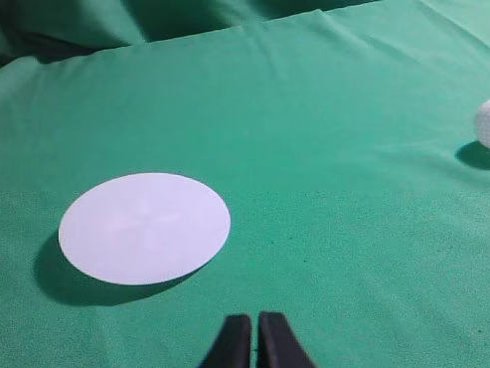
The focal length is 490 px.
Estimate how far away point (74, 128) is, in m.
0.498
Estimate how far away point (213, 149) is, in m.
0.434
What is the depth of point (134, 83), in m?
0.572
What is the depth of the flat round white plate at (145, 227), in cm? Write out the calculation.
True size ~ 12.0 cm
Edges: (59, 229), (230, 229)
Size in pixels = 230 - 59 = 171 px
Depth = focal length * true size / size in pixels = 490 * 12.0 / 171 = 34.4 cm
